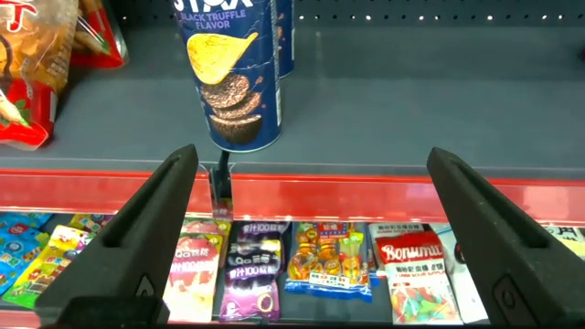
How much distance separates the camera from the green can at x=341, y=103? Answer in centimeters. This photo doesn't show any green can.
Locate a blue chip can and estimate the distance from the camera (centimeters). x=232, y=74, 20.9 cm
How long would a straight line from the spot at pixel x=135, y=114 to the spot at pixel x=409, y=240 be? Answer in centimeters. The vector from the spot at pixel x=135, y=114 to the spot at pixel x=409, y=240 has a length of 55.5 cm.
